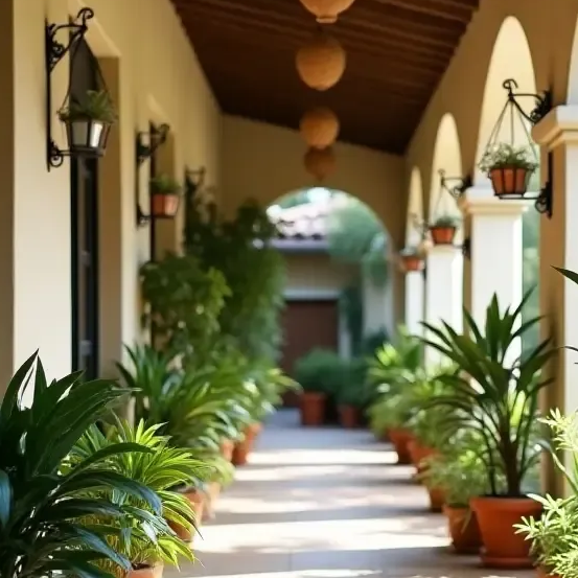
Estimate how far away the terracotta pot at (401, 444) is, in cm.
1221.9
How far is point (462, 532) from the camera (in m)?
6.984
